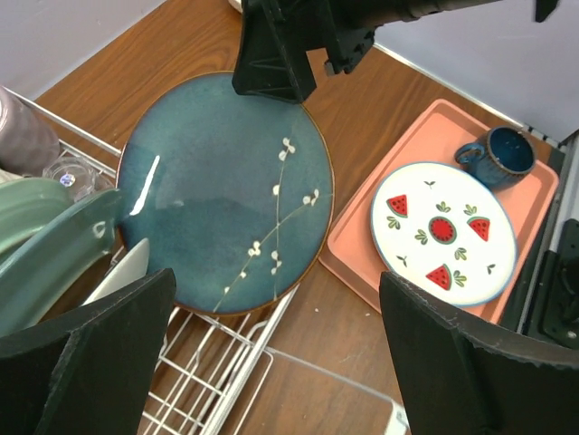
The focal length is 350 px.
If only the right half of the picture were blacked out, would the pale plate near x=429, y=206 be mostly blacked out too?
yes

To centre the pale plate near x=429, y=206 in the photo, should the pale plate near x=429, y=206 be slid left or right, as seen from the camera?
left

